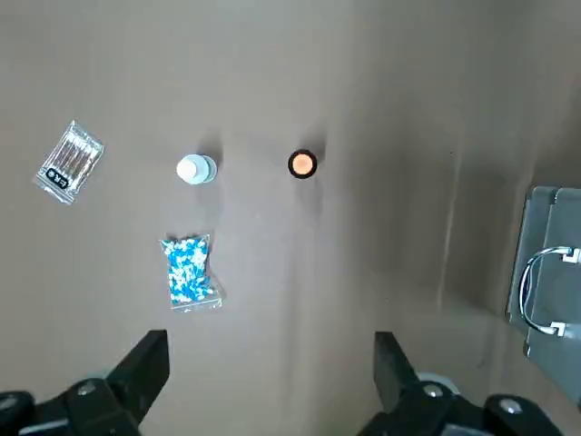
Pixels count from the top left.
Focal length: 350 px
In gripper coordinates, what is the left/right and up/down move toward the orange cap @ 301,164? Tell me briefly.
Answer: It's 1.6 cm to the right and 8.9 cm up.
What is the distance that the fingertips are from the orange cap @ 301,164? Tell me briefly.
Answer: I'd put it at 37.6 cm.
